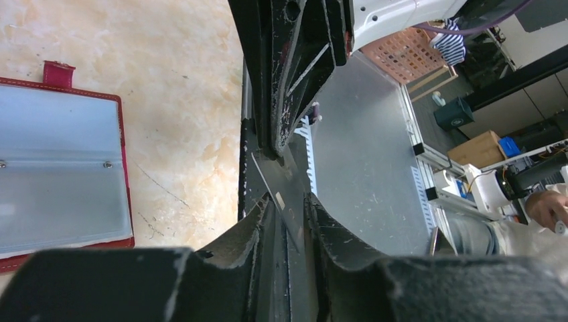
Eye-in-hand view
Input: By what amount is the surface at <397, 88> deeper than the surface at <220, 53>, in centimetres? Round it.
Output: In this image, the surface at <397, 88> is behind the surface at <220, 53> by roughly 43 centimetres.
Input: Tell me the distance between the camera and the surface at <473, 146>. Use centimetres. Round it.
Output: Measured from the camera, the surface at <473, 146> is 337 centimetres away.
Input: The surface at <433, 31> is how far from the camera, in centimetres? Round it.
Output: The camera's distance to the surface at <433, 31> comes out to 70 centimetres.
Input: Looking at this photo, what's the depth of the surface at <132, 178>, in centimetres? Round it.
Output: Measured from the camera, the surface at <132, 178> is 28 centimetres away.
Input: depth from camera for the surface at <235, 159>
Use centimetres. Round it.
Output: Seen from the camera, the surface at <235, 159> lies at a depth of 37 centimetres.
Input: What's the camera depth reading for the surface at <86, 31>, in centimetres? Round it.
Output: Relative to the camera, the surface at <86, 31> sits at a depth of 31 centimetres.
